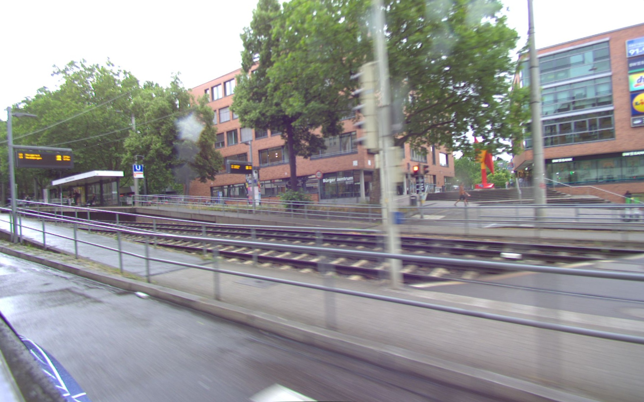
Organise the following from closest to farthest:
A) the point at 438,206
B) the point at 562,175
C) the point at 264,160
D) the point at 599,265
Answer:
the point at 599,265
the point at 438,206
the point at 562,175
the point at 264,160

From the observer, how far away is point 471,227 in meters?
13.4

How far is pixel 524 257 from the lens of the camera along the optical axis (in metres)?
8.04

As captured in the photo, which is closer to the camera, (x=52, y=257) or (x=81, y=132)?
(x=52, y=257)

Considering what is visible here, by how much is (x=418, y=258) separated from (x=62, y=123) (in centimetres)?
4171

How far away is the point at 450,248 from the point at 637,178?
114 feet

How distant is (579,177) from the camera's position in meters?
35.0

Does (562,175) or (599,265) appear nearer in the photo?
(599,265)

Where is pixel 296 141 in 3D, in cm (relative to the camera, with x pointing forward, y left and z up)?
(2633, 162, 447)

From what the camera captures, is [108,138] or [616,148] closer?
[616,148]

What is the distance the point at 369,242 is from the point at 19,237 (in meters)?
11.7

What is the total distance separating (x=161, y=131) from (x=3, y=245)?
69.6 ft

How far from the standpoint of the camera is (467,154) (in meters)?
22.8

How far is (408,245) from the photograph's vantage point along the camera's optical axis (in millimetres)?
11082

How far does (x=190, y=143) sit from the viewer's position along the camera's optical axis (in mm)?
32093

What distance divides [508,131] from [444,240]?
474 inches

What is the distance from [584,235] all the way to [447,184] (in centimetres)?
4897

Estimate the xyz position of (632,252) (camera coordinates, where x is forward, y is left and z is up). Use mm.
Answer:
(8056, -7599, -1222)

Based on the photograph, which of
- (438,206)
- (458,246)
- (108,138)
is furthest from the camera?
(108,138)

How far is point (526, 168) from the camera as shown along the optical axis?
46.3 m

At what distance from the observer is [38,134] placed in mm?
37159

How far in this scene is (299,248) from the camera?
35.9 ft

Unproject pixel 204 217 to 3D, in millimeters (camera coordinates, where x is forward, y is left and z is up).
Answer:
(19868, 6658, -1038)
